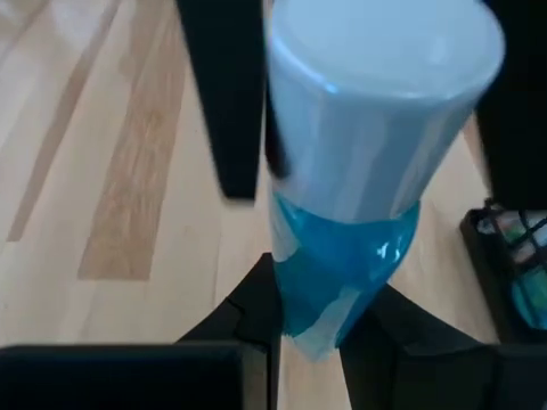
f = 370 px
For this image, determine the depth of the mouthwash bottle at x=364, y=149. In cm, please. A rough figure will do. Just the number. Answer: 4
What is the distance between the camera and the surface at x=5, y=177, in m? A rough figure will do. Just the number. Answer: 0.27
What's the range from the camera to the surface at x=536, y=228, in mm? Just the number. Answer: 215
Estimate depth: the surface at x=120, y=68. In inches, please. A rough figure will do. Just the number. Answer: 14
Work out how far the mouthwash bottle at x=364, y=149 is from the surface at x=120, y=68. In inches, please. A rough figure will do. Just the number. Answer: 15
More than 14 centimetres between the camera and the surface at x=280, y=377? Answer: Yes
